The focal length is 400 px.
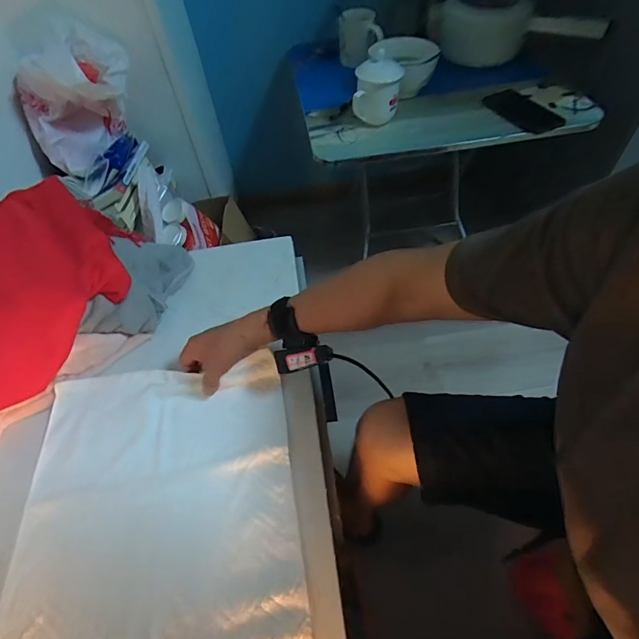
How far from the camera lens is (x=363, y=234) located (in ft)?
4.182

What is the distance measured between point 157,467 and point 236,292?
29.5 centimetres

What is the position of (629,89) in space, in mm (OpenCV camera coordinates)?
(635, -470, 822)

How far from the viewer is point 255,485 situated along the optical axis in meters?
0.491

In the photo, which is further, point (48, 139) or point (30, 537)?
point (48, 139)

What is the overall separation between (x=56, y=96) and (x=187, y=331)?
493 millimetres

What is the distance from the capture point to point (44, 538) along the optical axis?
47.2 cm

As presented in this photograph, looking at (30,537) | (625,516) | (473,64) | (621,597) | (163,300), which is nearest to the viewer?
(625,516)

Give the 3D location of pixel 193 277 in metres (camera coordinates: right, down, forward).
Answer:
(-0.221, -0.075, 0.706)

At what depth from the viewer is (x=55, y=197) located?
594 mm

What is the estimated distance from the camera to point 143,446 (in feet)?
1.761

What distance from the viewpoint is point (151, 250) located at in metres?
0.669

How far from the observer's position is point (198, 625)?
1.356 feet

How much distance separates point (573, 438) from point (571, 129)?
0.715 m

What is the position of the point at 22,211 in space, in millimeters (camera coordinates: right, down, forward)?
(-417, -152, 564)

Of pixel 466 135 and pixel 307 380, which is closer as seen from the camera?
pixel 307 380

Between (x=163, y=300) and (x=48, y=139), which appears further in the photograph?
(x=48, y=139)

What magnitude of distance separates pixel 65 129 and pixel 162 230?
10.36 inches

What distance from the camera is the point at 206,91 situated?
1.103 metres

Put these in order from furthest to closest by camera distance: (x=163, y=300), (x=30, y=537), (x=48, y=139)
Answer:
(x=48, y=139) → (x=163, y=300) → (x=30, y=537)

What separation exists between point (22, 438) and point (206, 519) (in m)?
0.310

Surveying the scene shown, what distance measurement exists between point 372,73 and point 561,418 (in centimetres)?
66.6

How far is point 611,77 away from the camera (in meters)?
0.810
